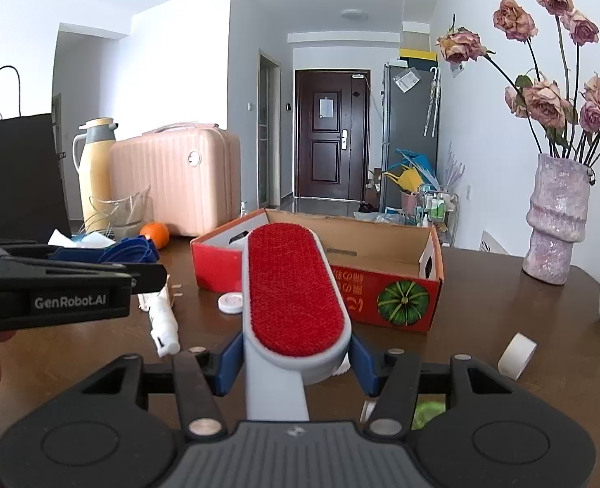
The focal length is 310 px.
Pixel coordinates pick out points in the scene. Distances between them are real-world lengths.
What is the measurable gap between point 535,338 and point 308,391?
0.304 metres

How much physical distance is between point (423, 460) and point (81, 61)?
186.35 inches

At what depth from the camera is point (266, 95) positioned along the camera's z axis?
12.388 feet

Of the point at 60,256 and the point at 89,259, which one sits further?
the point at 89,259

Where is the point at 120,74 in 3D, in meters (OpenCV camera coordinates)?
(-2.061, -2.017, 2.735)

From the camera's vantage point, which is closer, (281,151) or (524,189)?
(524,189)

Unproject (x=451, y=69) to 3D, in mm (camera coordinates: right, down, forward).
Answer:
(1224, -1444, 1994)

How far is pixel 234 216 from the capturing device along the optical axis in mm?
694

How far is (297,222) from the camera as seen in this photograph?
0.588m

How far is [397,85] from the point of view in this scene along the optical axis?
2.633 meters

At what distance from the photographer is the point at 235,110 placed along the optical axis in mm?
2862

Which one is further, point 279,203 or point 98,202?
point 279,203

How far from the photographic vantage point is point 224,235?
0.477 m

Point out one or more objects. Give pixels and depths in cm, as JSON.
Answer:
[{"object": "box", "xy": [395, 297], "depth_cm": 32.4}, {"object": "dark entrance door", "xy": [331, 131], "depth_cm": 460.7}, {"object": "table", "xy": [461, 330], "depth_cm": 33.3}, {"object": "lint brush", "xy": [294, 293], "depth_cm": 14.8}]

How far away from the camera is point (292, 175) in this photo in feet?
16.143

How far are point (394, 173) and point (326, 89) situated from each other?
239.7cm

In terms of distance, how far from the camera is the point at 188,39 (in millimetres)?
2459

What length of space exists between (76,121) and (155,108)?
1.529m
